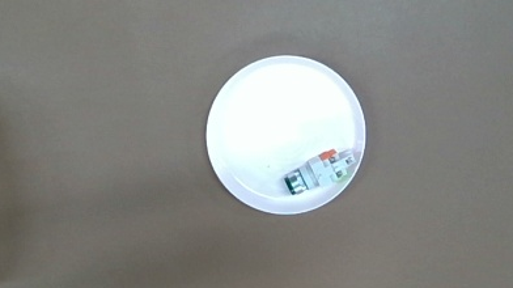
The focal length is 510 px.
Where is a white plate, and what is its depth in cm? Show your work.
Position in the image: (285, 109)
Edges: (230, 191), (342, 79)
Span in the image = √((342 - 230)² + (191 - 79)²) = 158 px
Actual span ≈ 18.5 cm
Depth = focal length × actual span / span in the image = 510 × 18.5 / 158 = 59.7 cm
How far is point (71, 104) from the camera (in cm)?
60.9
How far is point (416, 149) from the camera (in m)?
0.603
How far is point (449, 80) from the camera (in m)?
0.589
